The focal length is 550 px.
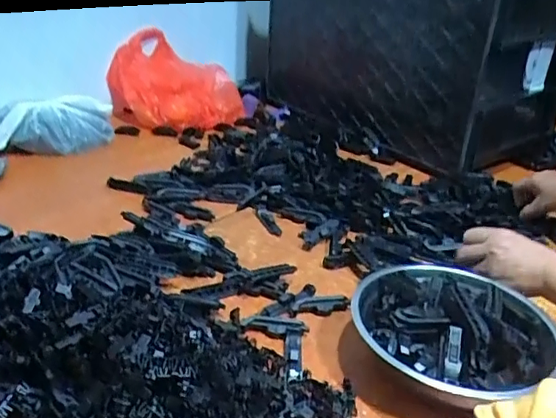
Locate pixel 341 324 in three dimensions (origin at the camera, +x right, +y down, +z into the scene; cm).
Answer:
(7.2, 13.2, 62.7)

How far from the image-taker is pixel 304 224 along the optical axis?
0.838 meters

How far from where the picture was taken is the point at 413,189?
989mm

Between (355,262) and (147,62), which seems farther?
(147,62)

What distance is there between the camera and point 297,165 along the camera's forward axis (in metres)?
0.957

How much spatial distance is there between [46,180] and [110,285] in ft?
1.311

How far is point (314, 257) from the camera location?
0.761 meters

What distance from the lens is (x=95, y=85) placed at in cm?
139.7

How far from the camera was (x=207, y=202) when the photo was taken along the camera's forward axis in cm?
87.5

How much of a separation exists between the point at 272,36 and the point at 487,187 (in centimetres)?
62.3

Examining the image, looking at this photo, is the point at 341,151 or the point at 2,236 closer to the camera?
the point at 2,236

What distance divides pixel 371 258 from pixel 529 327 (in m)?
0.233

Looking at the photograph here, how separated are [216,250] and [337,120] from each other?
614 millimetres

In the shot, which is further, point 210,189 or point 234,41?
point 234,41

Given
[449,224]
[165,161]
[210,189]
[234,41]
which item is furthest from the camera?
[234,41]

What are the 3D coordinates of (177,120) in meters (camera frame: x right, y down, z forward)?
(-0.216, -0.191, 1.189)

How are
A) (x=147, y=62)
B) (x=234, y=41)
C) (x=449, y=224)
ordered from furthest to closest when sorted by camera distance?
(x=234, y=41)
(x=147, y=62)
(x=449, y=224)

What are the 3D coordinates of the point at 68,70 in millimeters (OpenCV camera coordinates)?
(-535, -353, 1405)

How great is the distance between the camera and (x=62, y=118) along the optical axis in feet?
3.398

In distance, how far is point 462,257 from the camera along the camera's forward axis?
67.5 cm

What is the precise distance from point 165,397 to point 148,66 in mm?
997

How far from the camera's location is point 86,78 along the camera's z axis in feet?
4.585

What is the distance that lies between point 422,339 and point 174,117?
80.3cm
